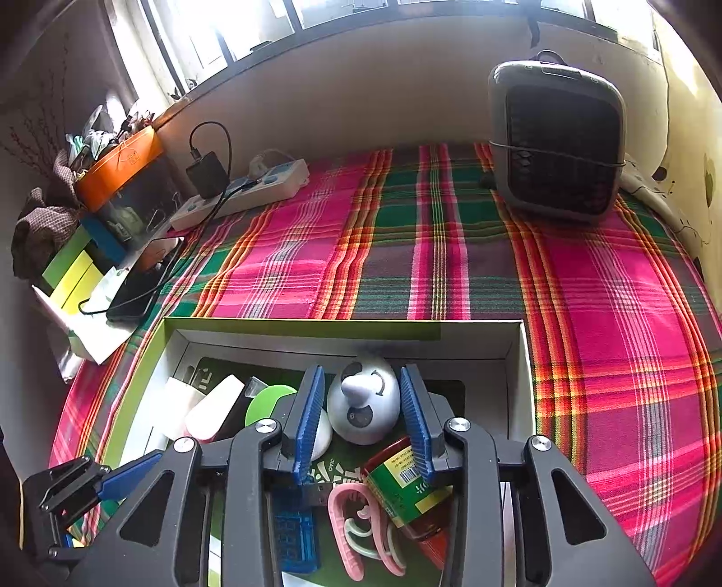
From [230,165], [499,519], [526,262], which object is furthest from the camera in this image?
[230,165]

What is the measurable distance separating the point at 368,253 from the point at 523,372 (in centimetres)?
14.9

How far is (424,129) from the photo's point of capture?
33.2 cm

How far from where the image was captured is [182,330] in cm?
18.9

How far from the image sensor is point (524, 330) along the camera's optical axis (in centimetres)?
10.2

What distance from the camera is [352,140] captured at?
372 millimetres

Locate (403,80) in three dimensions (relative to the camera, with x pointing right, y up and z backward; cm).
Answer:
(6.0, 29.9, -28.1)

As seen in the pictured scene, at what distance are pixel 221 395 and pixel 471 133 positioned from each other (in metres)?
0.41

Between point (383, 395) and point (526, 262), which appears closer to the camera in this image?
point (383, 395)

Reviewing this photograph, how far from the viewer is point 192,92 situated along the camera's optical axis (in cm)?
33.9

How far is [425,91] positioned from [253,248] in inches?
11.90

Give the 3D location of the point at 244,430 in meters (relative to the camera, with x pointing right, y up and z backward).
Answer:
(-0.036, -0.040, -0.075)

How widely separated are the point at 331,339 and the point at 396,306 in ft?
0.18

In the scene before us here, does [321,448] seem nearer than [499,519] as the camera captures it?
No

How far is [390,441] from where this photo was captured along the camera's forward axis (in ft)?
0.40

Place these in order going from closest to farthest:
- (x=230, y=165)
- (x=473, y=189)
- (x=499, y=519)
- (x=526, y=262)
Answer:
(x=499, y=519)
(x=526, y=262)
(x=473, y=189)
(x=230, y=165)

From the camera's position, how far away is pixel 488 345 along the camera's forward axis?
122 mm

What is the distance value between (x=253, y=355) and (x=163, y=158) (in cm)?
57.3

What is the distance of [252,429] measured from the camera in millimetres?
76

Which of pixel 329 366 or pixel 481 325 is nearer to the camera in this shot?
pixel 481 325

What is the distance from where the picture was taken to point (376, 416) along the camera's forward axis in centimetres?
11.3

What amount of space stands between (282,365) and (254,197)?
26.1 cm

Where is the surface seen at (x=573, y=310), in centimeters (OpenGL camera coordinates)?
(13.5, -0.5, -13.7)
